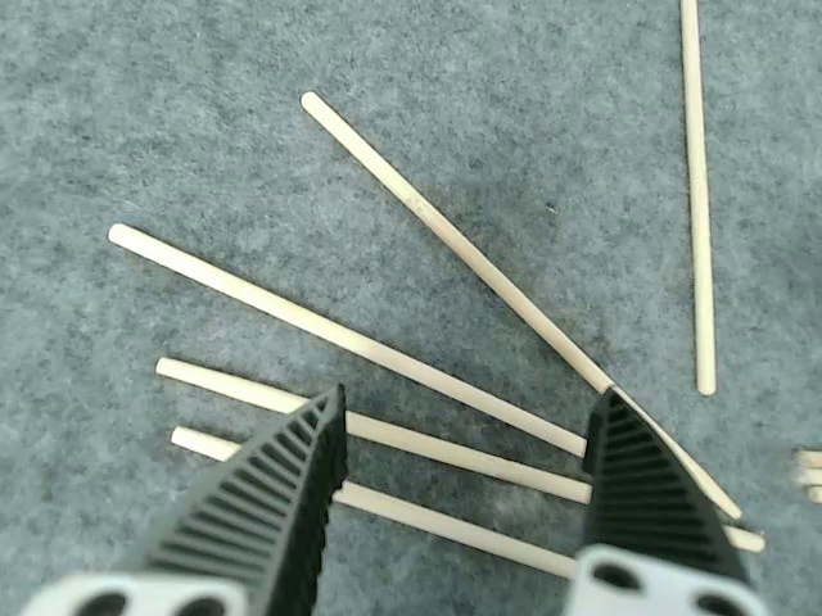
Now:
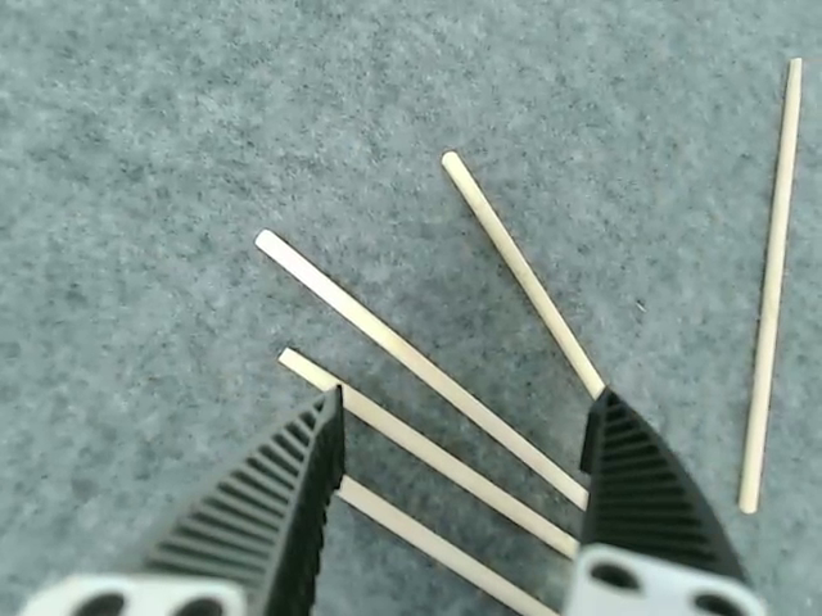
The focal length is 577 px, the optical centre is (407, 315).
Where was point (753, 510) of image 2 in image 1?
[713, 390]
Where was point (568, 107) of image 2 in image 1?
[430, 17]
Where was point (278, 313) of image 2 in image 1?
[153, 305]
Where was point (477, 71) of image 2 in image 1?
[319, 3]
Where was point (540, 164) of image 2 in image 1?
[410, 86]
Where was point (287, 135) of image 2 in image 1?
[123, 119]
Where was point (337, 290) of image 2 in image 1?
[214, 270]
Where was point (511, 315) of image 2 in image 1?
[408, 251]
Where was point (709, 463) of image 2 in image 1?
[660, 354]
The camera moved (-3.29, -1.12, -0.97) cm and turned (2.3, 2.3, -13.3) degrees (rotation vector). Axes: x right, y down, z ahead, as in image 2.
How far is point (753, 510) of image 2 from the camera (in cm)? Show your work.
Match in image 1: (713, 390)
Lens distortion: small
Without the rotation = (713, 390) rotated by (-2.3, -2.3, 13.3) degrees = (659, 477)
Disparity in x = 659 - 753 = -94 px
Pixels from centre = 659 - 407 = 252 px
Depth = (focal length · move right - pixels from centre · move ahead) / disparity = (577 · (-3.29) - 252 · (-0.97)) / (-94) = (-1898.33 - (-244.44)) / (-94) = -1653.89 / (-94) = 17.6 cm
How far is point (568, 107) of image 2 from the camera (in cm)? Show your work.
Match in image 1: (430, 17)
Lens distortion: small
Without the rotation = (430, 17) rotated by (-2.3, -2.3, 13.3) degrees = (471, 57)
Disparity in x = 471 - 568 = -97 px
Pixels from centre = 471 - 407 = 64 px
Depth = (focal length · move right - pixels from centre · move ahead) / disparity = (577 · (-3.29) - 64 · (-0.97)) / (-97) = (-1898.33 - (-62.08)) / (-97) = -1836.25 / (-97) = 18.9 cm
